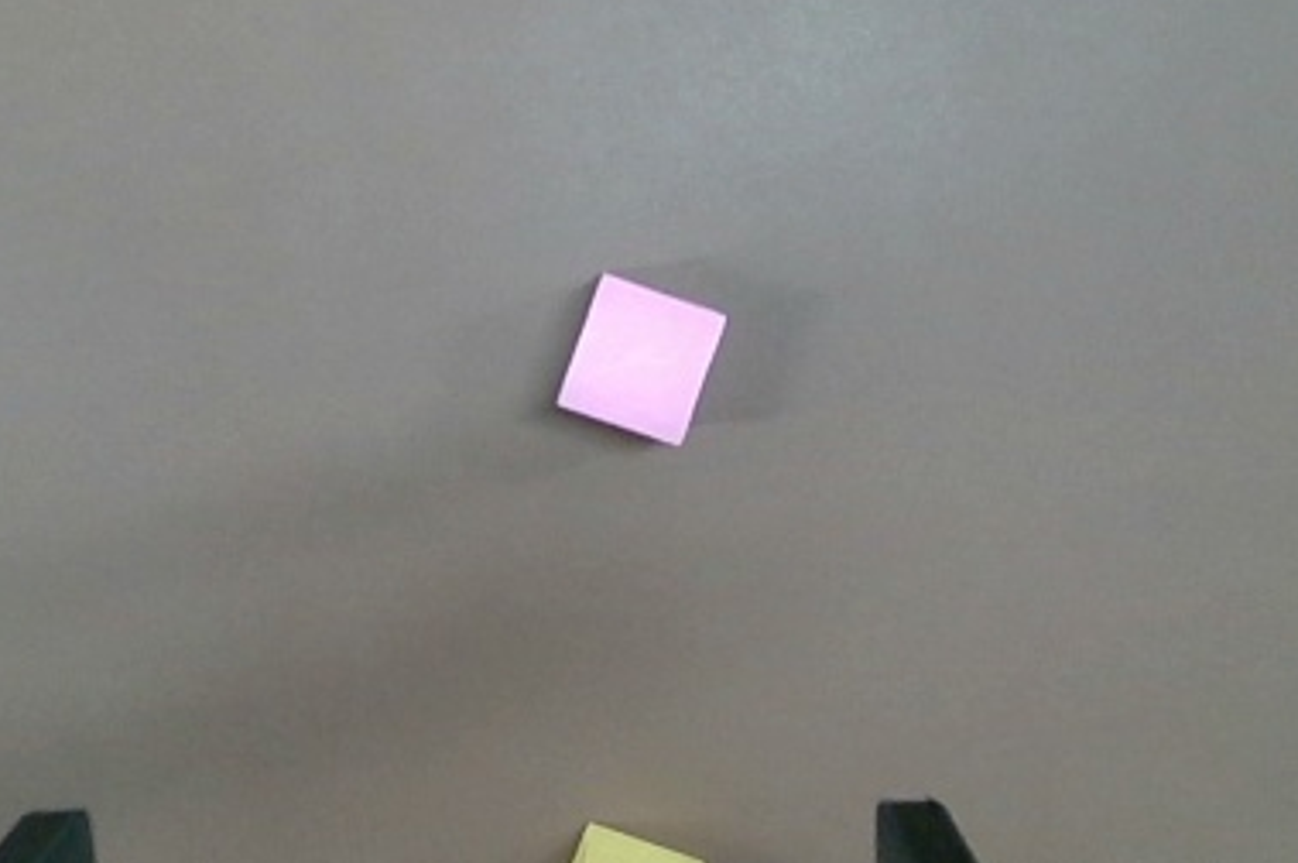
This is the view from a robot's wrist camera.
depth of the pale pink block at (x=649, y=340) 59 cm.
would the pale pink block at (x=649, y=340) be more than 7.9 cm across
Answer yes or no. No.
